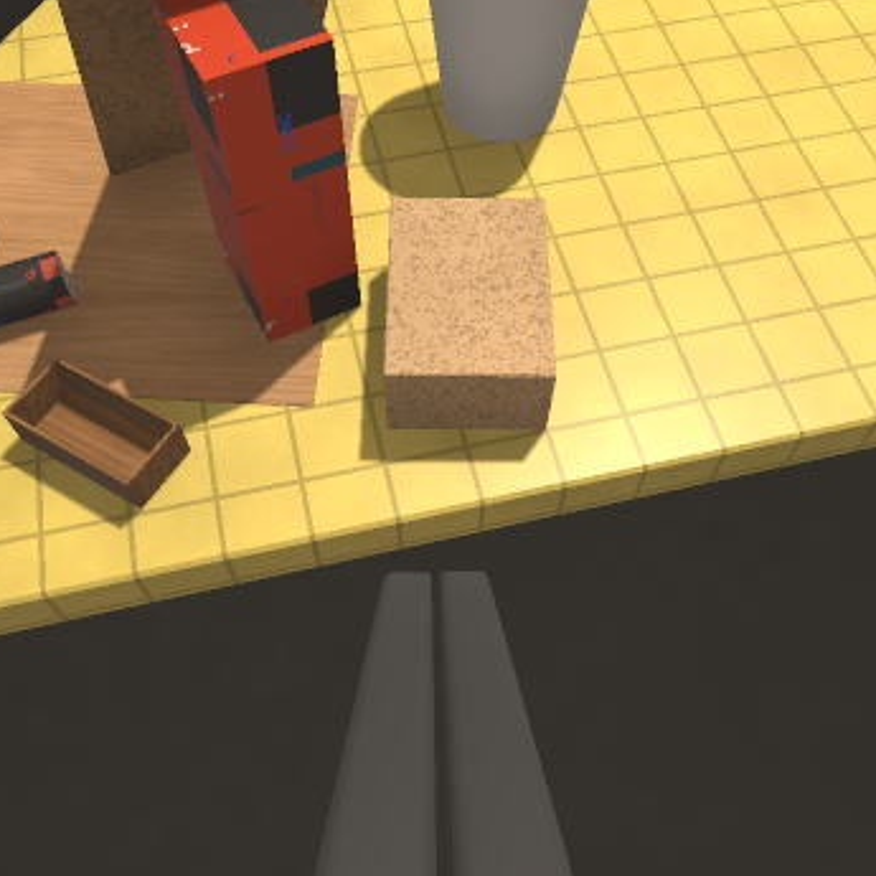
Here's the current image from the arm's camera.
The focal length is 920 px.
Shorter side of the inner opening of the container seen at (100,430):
3.1 cm
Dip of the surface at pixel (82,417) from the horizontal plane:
0 deg
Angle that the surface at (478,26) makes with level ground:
83 deg
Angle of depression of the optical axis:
58 deg
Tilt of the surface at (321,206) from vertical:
0 deg
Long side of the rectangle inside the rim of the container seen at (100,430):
6.4 cm
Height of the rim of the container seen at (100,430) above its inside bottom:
1.9 cm
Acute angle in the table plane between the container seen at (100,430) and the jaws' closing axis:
32 deg
